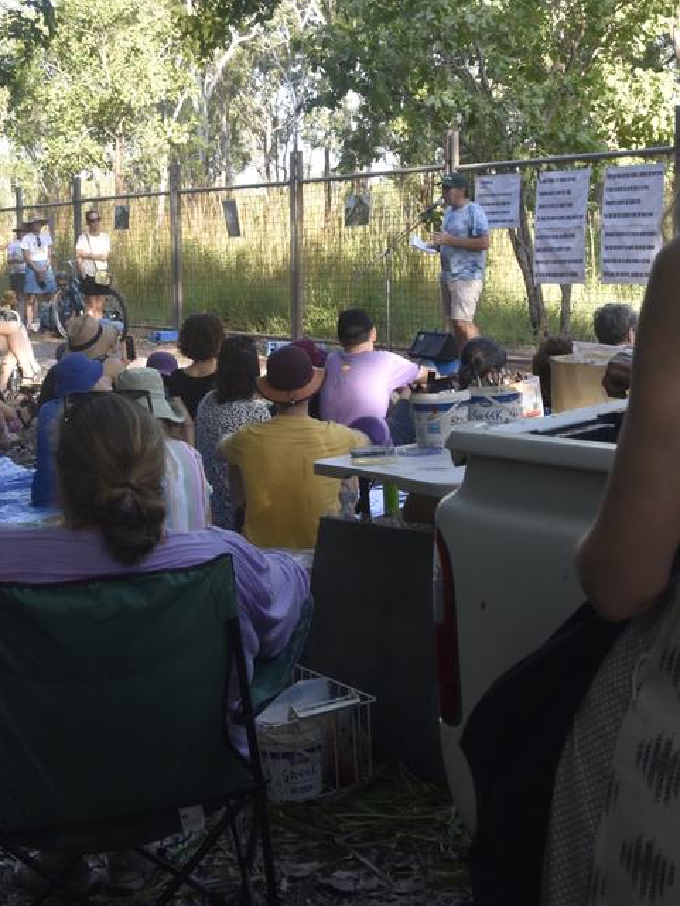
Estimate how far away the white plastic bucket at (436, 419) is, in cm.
482.8
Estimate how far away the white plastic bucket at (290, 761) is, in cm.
382.8
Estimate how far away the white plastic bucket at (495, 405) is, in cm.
478.5
